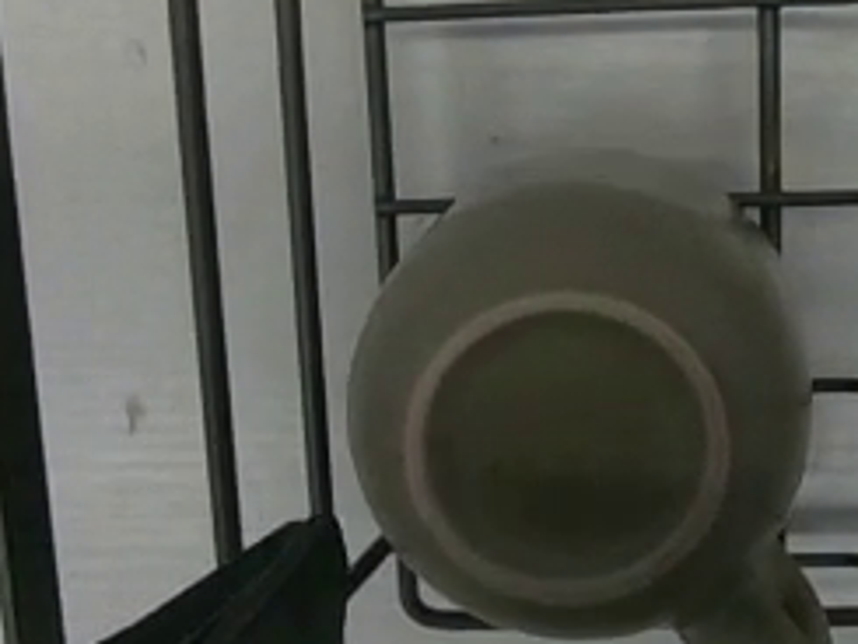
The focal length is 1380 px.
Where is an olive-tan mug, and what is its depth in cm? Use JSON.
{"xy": [572, 442], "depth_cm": 16.8}
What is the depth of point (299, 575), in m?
0.123
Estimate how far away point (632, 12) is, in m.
0.233
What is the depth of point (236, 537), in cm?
25.5
